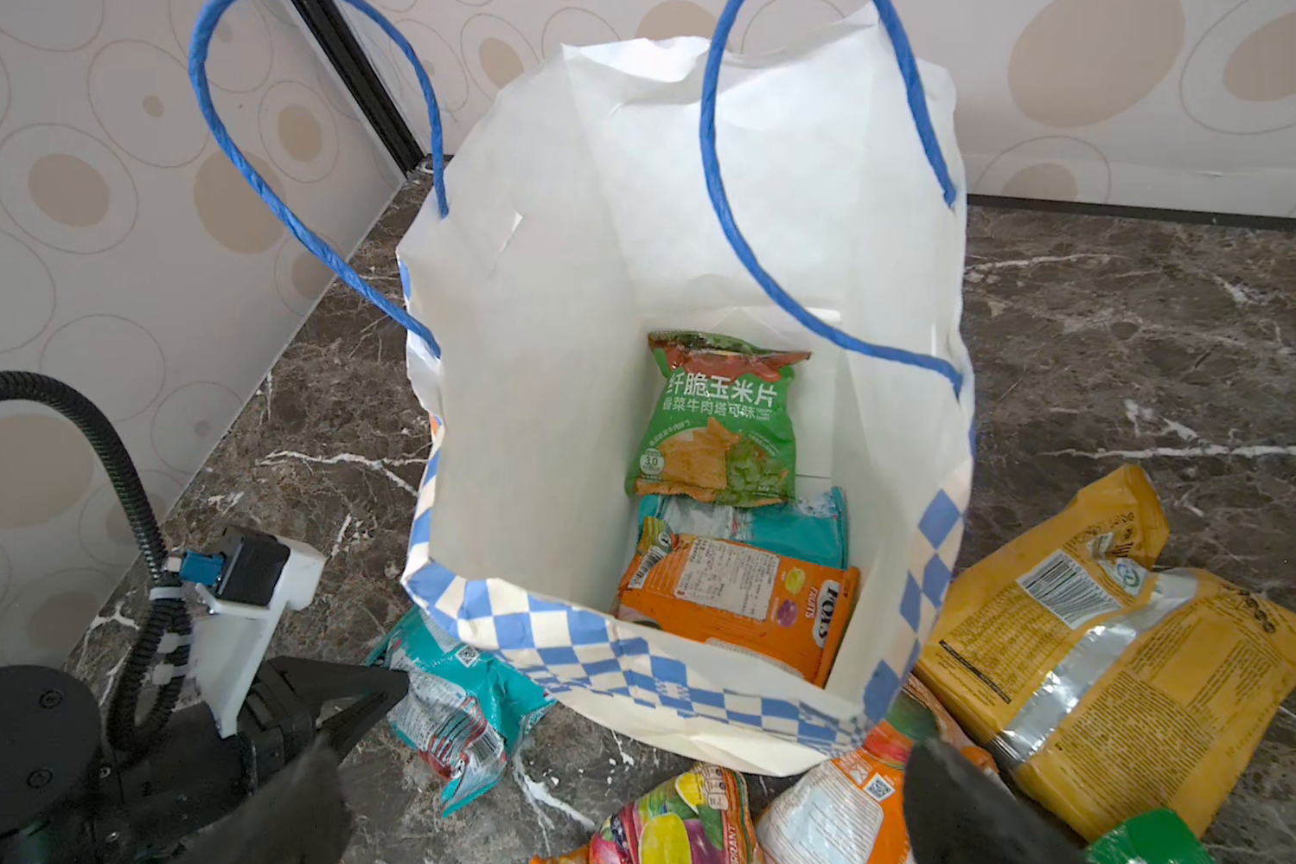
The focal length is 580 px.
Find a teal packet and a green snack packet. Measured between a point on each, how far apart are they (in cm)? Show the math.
Teal packet: pixel (798, 528), depth ≈ 40.9 cm
Green snack packet: pixel (718, 448), depth ≈ 44.7 cm
Difference in the image plane ≈ 7.3 cm
Depth difference = 44.7 − 40.9 = 3.8 cm
Total distance = √(difference in the image plane² + depth difference²) = √(7.3² + 3.8²) = 8.2 cm
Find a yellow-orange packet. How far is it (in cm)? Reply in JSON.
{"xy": [1115, 672], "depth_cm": 31.7}
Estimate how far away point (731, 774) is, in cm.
34.3
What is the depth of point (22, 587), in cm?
56.6
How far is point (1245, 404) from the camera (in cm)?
39.3
